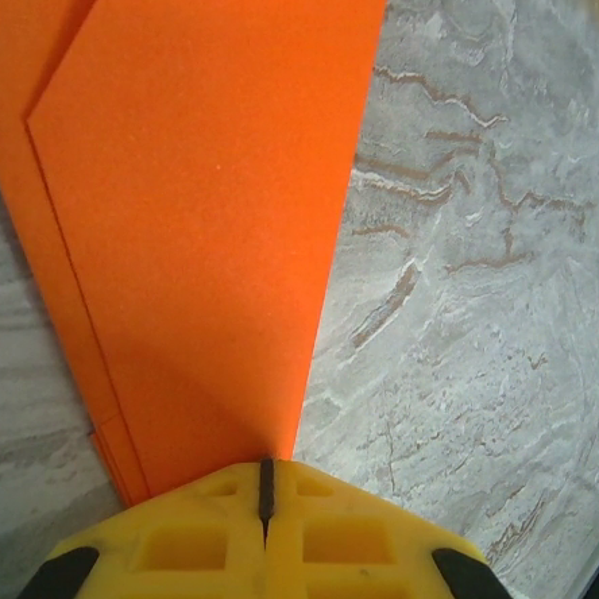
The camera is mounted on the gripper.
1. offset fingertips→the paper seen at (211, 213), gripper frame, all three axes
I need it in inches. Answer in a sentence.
The arm brings its fingertips to the paper seen at (211, 213) by translating the gripper 0.3 inches to the left, 2.0 inches up and 0.0 inches back.
